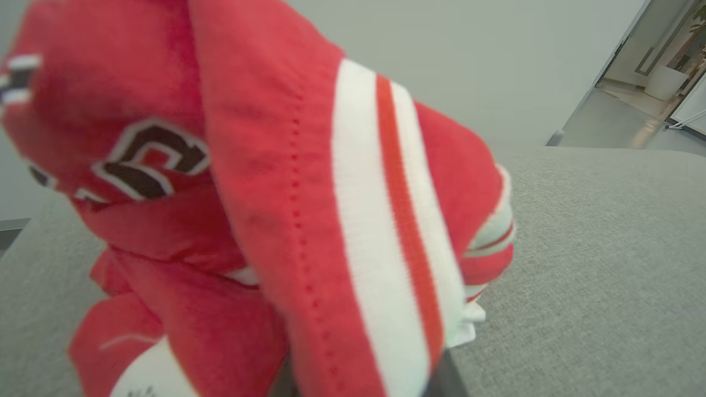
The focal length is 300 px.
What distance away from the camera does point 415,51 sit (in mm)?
519

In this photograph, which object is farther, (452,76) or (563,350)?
(452,76)

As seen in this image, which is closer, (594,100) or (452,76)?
(452,76)

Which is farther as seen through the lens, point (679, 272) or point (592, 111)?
point (592, 111)

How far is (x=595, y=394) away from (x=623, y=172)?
0.989ft

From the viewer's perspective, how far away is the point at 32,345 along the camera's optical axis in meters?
0.111

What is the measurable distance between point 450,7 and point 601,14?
1.367 feet

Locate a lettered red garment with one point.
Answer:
[240,187]

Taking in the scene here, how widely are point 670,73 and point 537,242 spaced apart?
4.507 m

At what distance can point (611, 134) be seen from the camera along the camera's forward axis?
6.747 ft

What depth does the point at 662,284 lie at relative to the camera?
17.9 centimetres

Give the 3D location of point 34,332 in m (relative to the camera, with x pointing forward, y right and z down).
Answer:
(0.115, -0.127, 0.053)

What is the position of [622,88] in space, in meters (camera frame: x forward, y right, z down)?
(3.172, 2.997, -1.229)

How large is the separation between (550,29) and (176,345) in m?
0.796

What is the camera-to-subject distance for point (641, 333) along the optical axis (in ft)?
0.478

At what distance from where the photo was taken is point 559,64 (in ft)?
2.209

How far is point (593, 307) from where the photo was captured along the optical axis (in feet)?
0.504

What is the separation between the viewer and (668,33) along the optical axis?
2.842 metres

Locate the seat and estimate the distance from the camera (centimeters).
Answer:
(608,267), 18.2 centimeters
